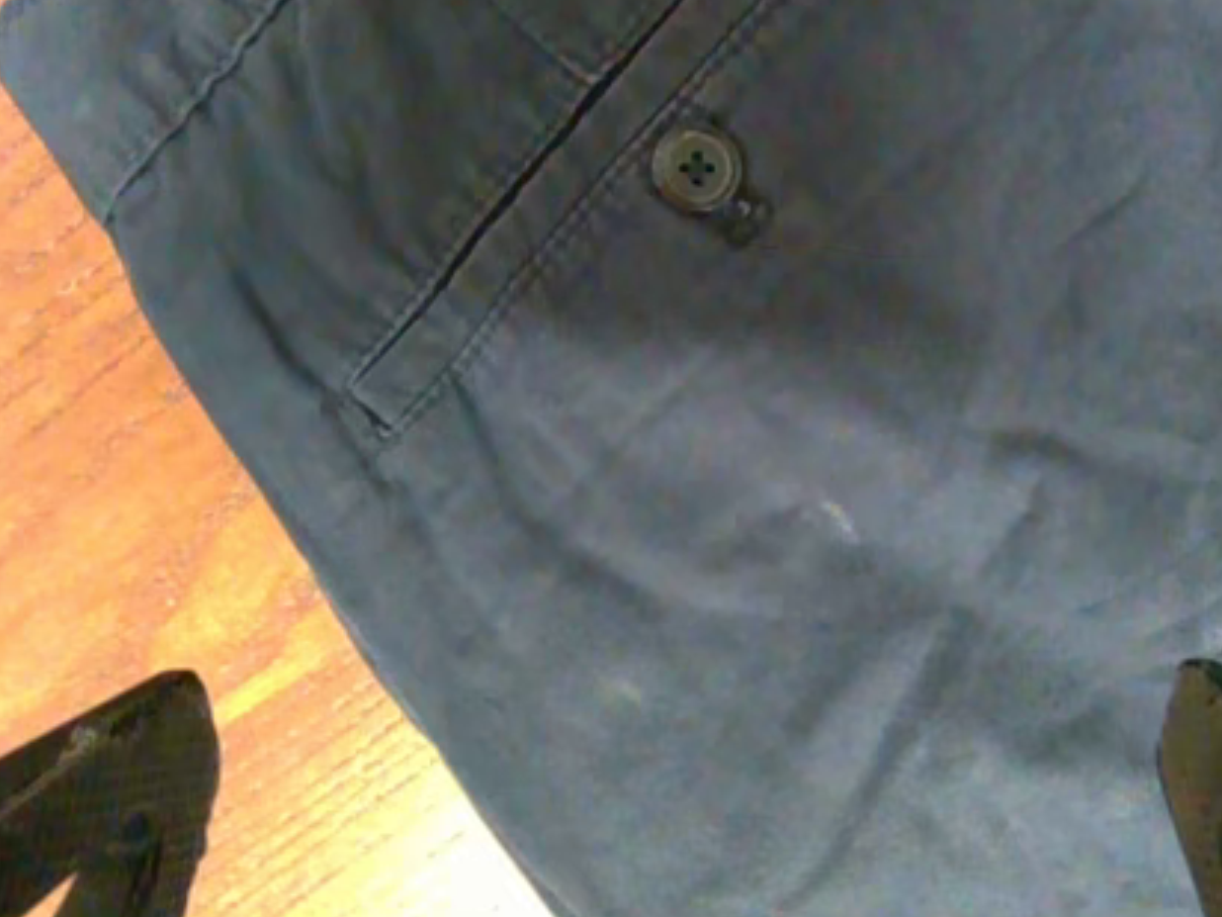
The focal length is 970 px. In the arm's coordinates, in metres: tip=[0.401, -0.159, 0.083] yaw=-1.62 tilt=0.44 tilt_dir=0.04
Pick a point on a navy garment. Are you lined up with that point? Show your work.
Navy garment: pixel (784, 503)
Going straight down, the gripper lands at: (698, 599)
Gap right in the image ≈ 0.014 m
Gap up in the image ≈ 0.017 m
Image right, in the arm's axes = (cos(yaw), sin(yaw)) = (cos(-1.62), sin(-1.62)) = (-0.049, -0.999)
Image up, in the arm's axes = (-sin(yaw), cos(yaw)) = (0.999, -0.049)
Move = gap right × image right + gap up × image up = 0.014 × (-0.049, -0.999) + 0.017 × (0.999, -0.049) = (0.016, -0.015) m
Goal = tip + move = (0.401, -0.159) + (0.016, -0.015) = (0.417, -0.174) m
Length of the move = √(0.016² + (-0.015)²) = 0.022 m
Lined up (within 0.02 m)? 0.022 ≥ 0.02, so no
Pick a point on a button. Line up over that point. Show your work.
Button: pixel (698, 155)
Going straight down, the gripper lands at: (698, 599)
Gap right in the image ≈ -0.001 m
Gap up in the image ≈ 0.076 m
Image right, in the arm's axes = (cos(yaw), sin(yaw)) = (cos(-1.62), sin(-1.62)) = (-0.049, -0.999)
Image up, in the arm's axes = (-sin(yaw), cos(yaw)) = (0.999, -0.049)
Move = gap right × image right + gap up × image up = -0.001 × (-0.049, -0.999) + 0.076 × (0.999, -0.049) = (0.076, -0.003) m
Goal = tip + move = (0.401, -0.159) + (0.076, -0.003) = (0.477, -0.162) m
Length of the move = √(0.076² + (-0.003)²) = 0.076 m
Lined up already (within 0.02 m)? 0.076 ≥ 0.02, so no
